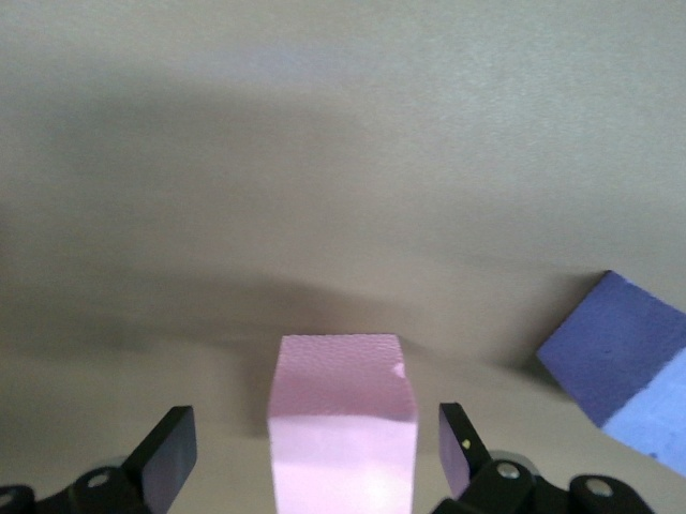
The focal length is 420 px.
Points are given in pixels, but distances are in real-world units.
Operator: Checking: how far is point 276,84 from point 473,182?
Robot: approximately 9.6cm
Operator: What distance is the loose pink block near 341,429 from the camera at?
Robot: approximately 16.5cm
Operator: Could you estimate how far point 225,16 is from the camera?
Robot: approximately 16.1cm
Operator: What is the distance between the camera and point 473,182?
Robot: approximately 18.8cm
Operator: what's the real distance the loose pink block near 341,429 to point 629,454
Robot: approximately 20.4cm
